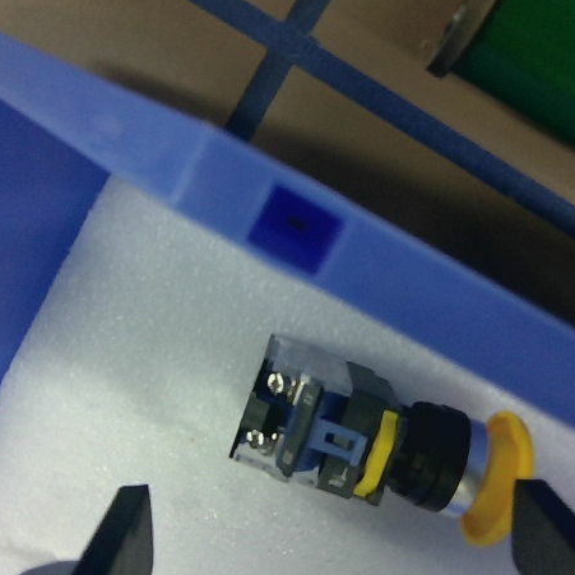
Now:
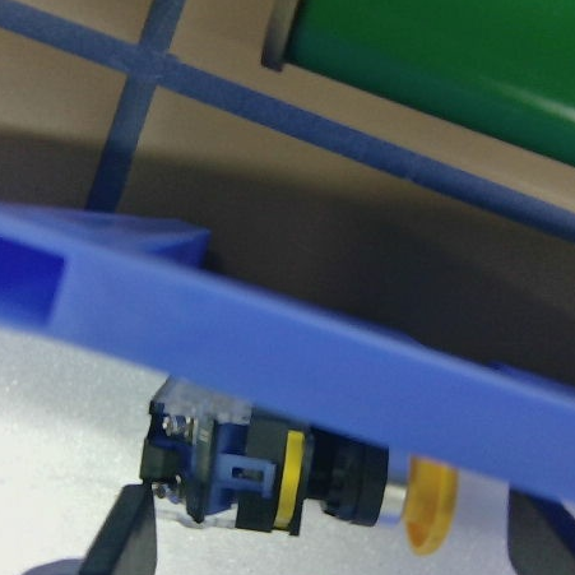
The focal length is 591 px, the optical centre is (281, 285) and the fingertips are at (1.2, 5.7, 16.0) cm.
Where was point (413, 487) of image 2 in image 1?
[486, 487]
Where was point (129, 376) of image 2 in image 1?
[227, 332]
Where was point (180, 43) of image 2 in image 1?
[323, 29]
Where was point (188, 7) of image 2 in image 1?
out of view
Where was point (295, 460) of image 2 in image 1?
[387, 437]
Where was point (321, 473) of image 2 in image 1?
[404, 454]
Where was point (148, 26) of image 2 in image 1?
[297, 6]
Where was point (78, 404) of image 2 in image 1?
[175, 349]
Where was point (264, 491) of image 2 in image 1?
[352, 460]
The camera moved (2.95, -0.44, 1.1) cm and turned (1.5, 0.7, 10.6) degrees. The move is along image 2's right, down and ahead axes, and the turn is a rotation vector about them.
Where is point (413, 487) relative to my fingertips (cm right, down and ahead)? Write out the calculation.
In image 1: (486, 487)
Lens distortion: small
Corrected for the turn = (486, 487) rotated by (-1.5, -0.7, -10.6) degrees = (515, 463)
Shift in x = 515 - 413 = 102 px
Pixels from centre = 515 - 281 = 234 px
Depth = (focal length * move right - pixels from centre * move ahead) / shift = (591 * 2.95 - 234 * 1.1) / 102 = (1743.45 - 257.4) / 102 = 1486.05 / 102 = 14.6 cm
Right of the camera = (x - centre x) * depth / focal length = (413 - 281) * 14.6 / 591 = 3.3 cm
Down from the camera = (y - centre y) * depth / focal length = (487 - 285) * 14.6 / 591 = 5.0 cm
From the fingertips = (right, down, depth) - fingertips = (3.3, 5.0, 14.6) - (1.2, 5.7, 16.0) = (2.1, -0.7, -1.4) cm
Between the fingers? maybe
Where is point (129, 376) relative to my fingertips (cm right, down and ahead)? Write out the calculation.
In image 1: (227, 332)
Lens distortion: small
Corrected for the turn = (227, 332) rotated by (-1.5, -0.7, -10.6) degrees = (231, 357)
Shift in x = 231 - 129 = 102 px
Pixels from centre = 231 - 281 = -50 px
Depth = (focal length * move right - pixels from centre * move ahead) / shift = (591 * 2.95 - (-50) * 1.1) / 102 = (1743.45 - (-55)) / 102 = 1798.45 / 102 = 17.6 cm
Right of the camera = (x - centre x) * depth / focal length = (129 - 281) * 17.6 / 591 = -4.5 cm
Down from the camera = (y - centre y) * depth / focal length = (376 - 285) * 17.6 / 591 = 2.7 cm
From the fingertips = (right, down, depth) - fingertips = (-4.5, 2.7, 17.6) - (1.2, 5.7, 16.0) = (-5.7, -3.0, 1.6) cm
Between the fingers? no
